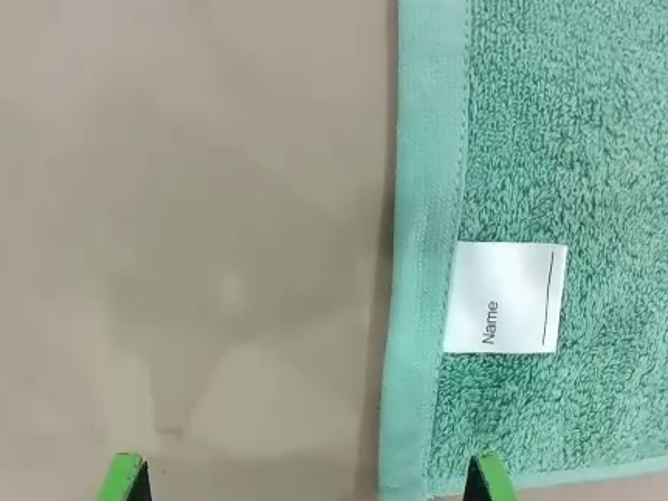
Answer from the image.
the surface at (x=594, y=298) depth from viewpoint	15.2cm.
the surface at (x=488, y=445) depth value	15.9cm.
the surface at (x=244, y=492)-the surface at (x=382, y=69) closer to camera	The surface at (x=382, y=69).
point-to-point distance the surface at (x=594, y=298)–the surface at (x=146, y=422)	13.5cm.
